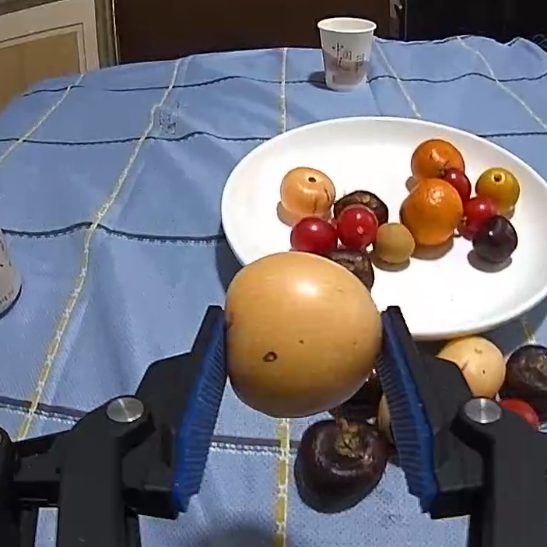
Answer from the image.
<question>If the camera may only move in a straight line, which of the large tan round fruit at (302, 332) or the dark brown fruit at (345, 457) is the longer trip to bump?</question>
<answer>The dark brown fruit.</answer>
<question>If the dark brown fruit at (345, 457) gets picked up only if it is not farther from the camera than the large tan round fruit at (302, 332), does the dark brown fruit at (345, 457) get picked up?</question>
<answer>No.</answer>
